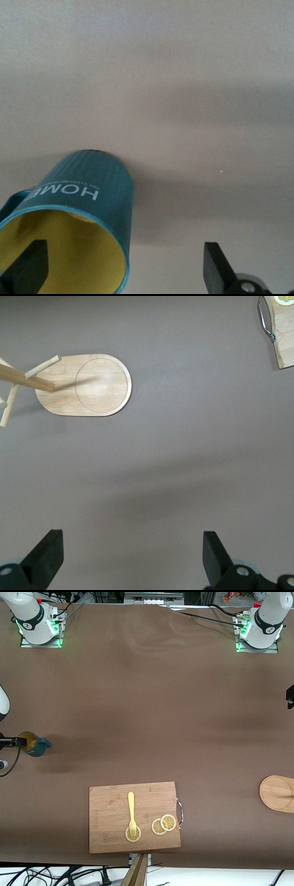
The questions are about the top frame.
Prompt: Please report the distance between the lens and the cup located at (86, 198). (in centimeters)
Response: 16.1

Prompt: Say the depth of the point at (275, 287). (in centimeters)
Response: 28.1

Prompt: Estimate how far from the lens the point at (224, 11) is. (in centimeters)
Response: 19.3

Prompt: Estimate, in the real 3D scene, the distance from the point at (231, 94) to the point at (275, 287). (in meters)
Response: 0.216

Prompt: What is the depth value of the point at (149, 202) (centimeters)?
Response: 25.0

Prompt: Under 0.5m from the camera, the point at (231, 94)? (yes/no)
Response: yes

